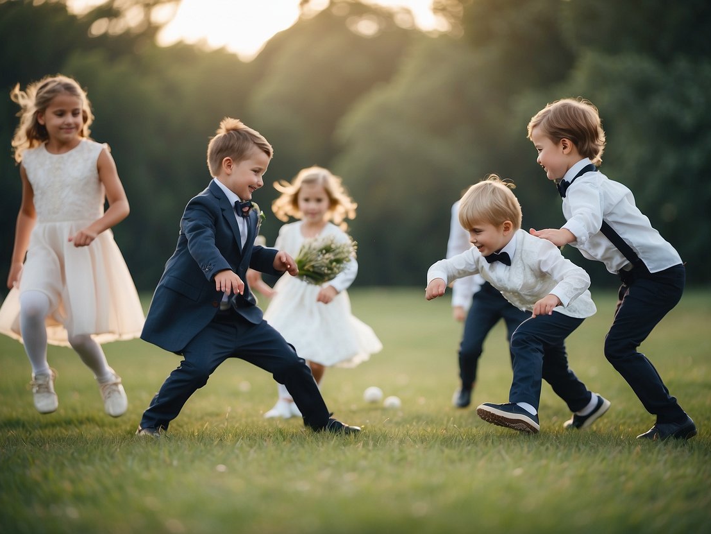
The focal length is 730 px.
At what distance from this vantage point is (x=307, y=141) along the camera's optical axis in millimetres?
40214

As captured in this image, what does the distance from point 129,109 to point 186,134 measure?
12.0 feet

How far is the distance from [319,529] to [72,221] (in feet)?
11.8

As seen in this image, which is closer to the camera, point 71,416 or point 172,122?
point 71,416

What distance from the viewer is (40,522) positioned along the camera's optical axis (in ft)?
8.50

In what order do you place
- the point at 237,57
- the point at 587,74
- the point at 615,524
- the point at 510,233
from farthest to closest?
the point at 237,57
the point at 587,74
the point at 510,233
the point at 615,524

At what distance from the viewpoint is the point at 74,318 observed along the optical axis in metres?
5.02

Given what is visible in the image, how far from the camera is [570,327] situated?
4.41 m

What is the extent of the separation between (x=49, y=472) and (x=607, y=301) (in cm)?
2215

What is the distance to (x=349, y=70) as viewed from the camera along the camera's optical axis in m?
40.7

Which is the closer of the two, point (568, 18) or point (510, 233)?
point (510, 233)

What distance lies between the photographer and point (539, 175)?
3323 centimetres

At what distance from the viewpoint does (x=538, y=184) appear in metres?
33.3

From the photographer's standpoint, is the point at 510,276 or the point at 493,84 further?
the point at 493,84

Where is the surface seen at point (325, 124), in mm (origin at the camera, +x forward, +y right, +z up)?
(41559, -1726, 8172)

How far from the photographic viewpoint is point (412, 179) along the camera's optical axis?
3472cm

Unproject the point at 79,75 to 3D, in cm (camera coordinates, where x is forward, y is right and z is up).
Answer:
(2975, -1133, 785)

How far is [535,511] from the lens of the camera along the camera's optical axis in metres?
2.56

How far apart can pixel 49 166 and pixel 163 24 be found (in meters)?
29.7

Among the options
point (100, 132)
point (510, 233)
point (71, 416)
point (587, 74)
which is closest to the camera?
point (510, 233)

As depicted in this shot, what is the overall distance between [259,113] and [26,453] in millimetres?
35471

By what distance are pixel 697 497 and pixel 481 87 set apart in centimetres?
3250

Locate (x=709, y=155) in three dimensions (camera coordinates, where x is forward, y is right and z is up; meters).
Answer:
(24.26, 11.82, 3.74)
